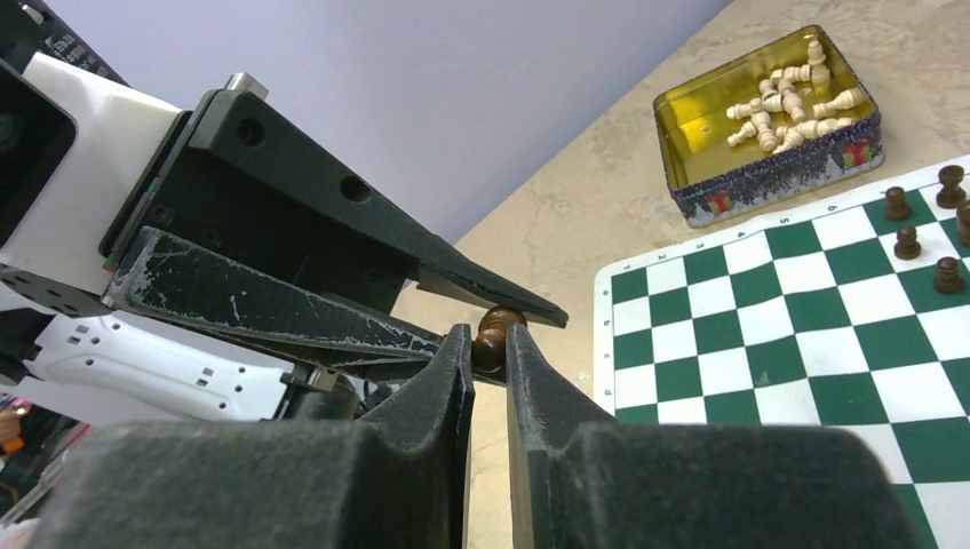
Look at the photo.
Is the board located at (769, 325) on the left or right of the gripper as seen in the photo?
right
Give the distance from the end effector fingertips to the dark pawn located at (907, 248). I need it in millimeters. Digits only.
367
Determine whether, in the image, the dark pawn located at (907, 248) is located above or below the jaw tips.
above
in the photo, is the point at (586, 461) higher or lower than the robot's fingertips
lower
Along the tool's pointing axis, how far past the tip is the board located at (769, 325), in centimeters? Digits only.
13.5
